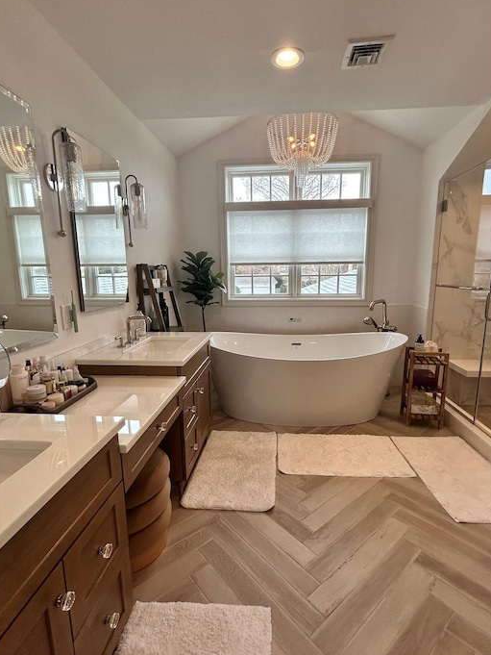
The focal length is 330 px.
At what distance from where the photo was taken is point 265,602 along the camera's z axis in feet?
4.50

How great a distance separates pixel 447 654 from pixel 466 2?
263cm

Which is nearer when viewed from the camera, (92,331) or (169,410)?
(169,410)

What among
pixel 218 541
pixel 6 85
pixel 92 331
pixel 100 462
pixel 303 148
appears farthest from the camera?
pixel 303 148

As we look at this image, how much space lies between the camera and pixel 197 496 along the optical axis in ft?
6.50

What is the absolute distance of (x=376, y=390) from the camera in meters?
2.91

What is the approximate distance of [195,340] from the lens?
2409 mm

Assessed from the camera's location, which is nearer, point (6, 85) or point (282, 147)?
point (6, 85)

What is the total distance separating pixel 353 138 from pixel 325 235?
1045 millimetres

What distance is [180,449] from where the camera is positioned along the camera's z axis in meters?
1.95

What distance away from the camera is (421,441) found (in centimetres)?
262

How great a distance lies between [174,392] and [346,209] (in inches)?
122

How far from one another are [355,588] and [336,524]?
0.37 m

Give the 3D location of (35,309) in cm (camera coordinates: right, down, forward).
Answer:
(-97, -8, 154)

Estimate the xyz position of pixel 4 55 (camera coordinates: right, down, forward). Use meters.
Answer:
(-0.99, -1.11, 1.39)

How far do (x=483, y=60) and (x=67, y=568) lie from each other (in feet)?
9.58

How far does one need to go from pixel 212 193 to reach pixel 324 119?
153cm

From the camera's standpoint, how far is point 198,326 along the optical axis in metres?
4.06

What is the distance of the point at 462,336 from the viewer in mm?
3248

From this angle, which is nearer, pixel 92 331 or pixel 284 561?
pixel 284 561

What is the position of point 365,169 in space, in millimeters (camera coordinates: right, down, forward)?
(1351, -1759, 3696)

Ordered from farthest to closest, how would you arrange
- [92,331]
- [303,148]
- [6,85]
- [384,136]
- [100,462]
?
1. [384,136]
2. [303,148]
3. [92,331]
4. [6,85]
5. [100,462]

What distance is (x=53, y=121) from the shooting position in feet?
5.56
